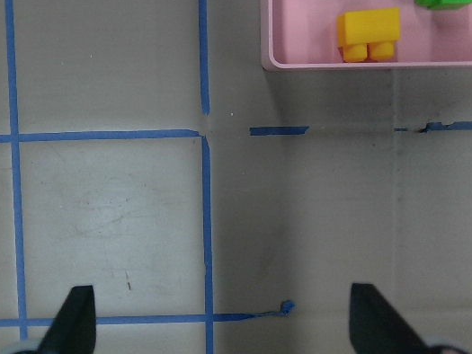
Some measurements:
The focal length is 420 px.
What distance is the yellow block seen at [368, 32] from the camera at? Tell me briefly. Around 0.479 m.
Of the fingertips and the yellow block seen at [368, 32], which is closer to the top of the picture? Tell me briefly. The yellow block seen at [368, 32] is nearer the top of the picture than the fingertips.
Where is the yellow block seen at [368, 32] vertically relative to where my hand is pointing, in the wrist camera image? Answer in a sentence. Shift 0.144 m up to line up.
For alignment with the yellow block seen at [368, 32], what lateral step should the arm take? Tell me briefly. Around 0.187 m to the right.
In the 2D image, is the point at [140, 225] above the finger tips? Yes.
